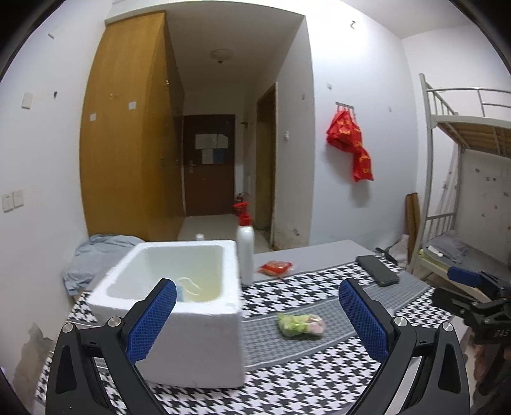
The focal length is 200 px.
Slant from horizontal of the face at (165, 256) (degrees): 83 deg
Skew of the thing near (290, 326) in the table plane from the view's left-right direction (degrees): 11 deg
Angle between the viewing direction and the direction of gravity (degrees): 77 deg
